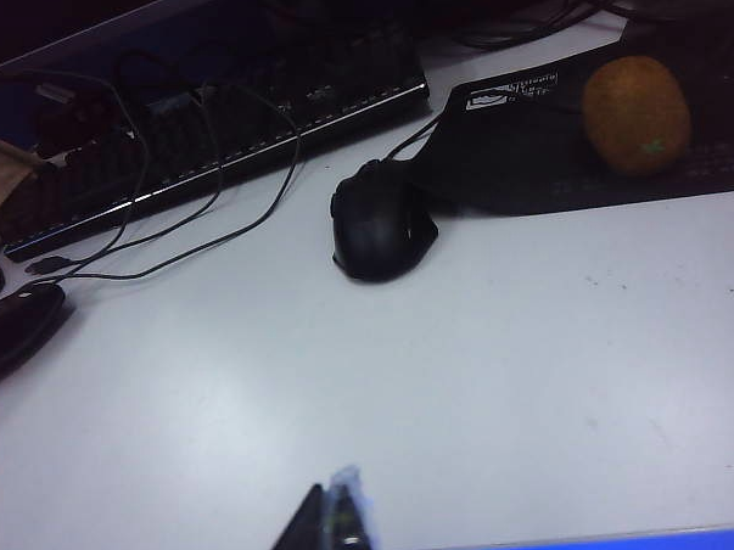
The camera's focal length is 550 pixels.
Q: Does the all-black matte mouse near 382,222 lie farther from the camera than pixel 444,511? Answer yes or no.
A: Yes
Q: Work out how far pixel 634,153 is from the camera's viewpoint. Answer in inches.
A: Roughly 11.9 in
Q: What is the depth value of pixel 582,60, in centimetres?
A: Roughly 44.7 cm
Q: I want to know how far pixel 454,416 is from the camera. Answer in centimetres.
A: Roughly 24.3 cm
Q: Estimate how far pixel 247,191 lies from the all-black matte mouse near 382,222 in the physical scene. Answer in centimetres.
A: Roughly 20.6 cm
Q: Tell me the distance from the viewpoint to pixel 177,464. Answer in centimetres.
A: Roughly 28.2 cm
